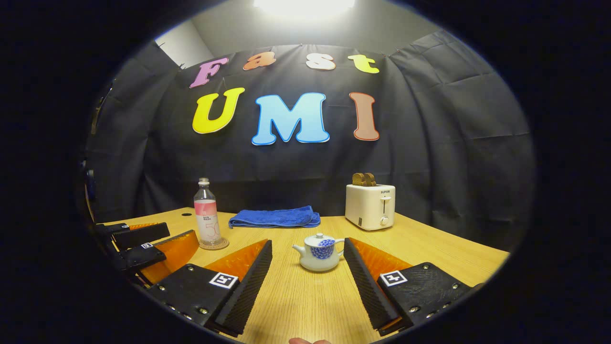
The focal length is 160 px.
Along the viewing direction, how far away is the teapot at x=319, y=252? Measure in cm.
Approximately 24.1 cm.
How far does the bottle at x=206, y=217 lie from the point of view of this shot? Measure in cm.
30.5 cm.
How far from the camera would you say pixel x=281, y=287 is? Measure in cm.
19.5 cm, roughly.
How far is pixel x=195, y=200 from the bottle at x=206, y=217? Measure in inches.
approx 2.2 in
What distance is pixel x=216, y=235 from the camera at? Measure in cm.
It's roughly 32.1 cm from the lens.
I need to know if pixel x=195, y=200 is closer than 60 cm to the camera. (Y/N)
Y
